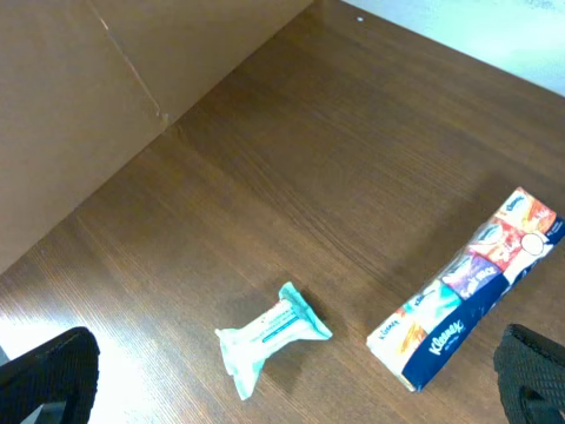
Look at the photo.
depth at the long tissue pack at (419, 336):
0.403 m.
width (the long tissue pack at (419, 336)):
0.062 m.
